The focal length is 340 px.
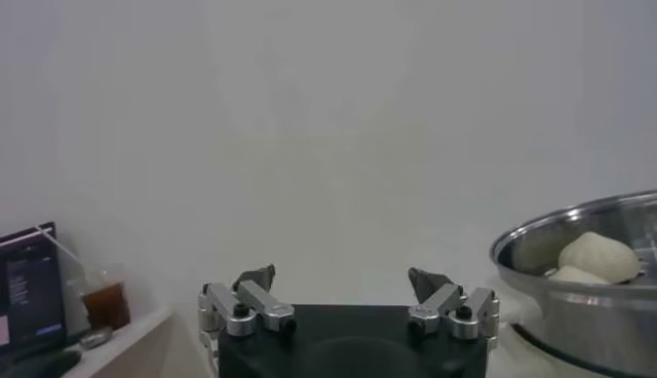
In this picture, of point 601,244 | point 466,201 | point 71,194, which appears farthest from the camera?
point 71,194

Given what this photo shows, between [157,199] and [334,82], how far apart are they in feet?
1.419

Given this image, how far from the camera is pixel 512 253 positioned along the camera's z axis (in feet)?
1.435

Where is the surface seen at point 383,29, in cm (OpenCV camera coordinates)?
(10.1, -30.5, 63.8)

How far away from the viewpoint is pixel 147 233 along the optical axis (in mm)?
705

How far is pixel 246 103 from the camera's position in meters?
0.667

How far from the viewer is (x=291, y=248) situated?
0.687m

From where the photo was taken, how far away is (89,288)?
25.45 inches

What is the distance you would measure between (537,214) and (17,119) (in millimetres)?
1076

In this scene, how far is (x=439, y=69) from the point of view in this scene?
0.637 metres

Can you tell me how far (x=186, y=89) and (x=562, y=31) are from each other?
724 millimetres

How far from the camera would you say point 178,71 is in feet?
2.205

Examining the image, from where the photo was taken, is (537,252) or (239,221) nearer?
(537,252)

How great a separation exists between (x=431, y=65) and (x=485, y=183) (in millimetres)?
247

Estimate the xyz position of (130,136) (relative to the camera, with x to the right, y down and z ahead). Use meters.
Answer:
(-0.410, -0.111, 0.690)

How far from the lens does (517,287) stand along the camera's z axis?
0.323 metres

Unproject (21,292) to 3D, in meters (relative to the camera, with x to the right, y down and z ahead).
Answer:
(-0.634, 0.208, 0.686)

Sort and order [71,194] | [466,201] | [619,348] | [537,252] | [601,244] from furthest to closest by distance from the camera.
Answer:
[71,194] → [466,201] → [537,252] → [601,244] → [619,348]

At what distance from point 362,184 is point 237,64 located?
34.1 cm

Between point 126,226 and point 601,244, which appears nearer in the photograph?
point 601,244

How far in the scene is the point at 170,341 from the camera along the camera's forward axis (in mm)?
723

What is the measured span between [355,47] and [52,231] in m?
0.730

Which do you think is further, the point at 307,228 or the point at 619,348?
the point at 307,228
